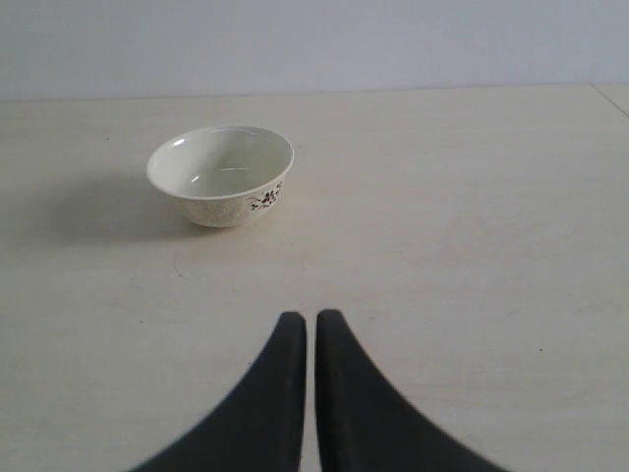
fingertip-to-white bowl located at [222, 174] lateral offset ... 3.3 inches to the left
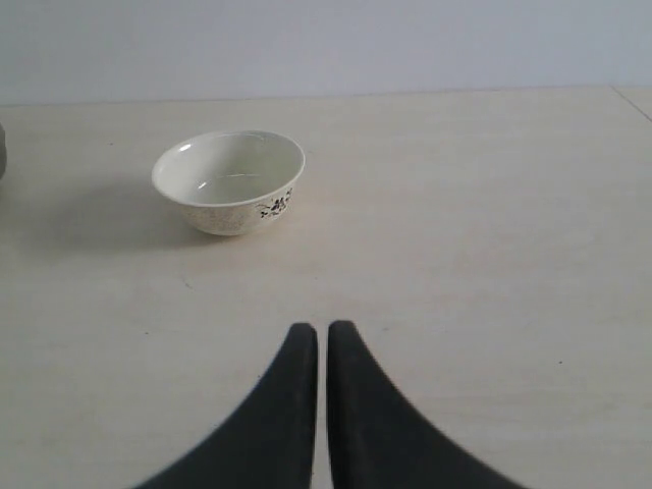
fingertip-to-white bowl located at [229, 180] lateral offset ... 3.3 inches to the left
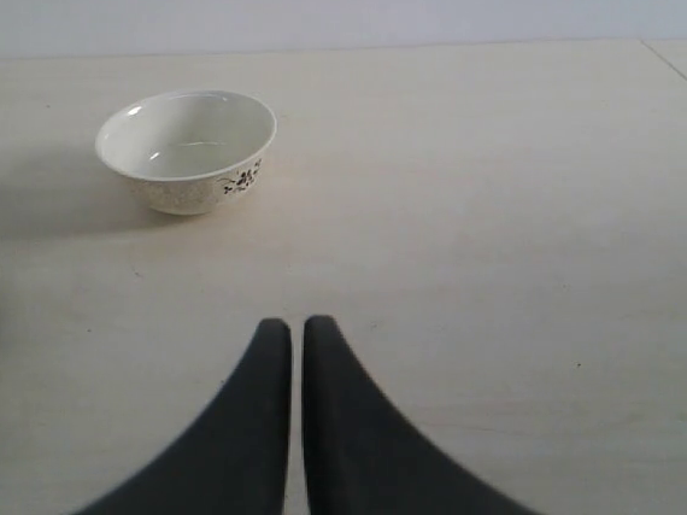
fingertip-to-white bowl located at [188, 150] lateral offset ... 3.3 inches to the left
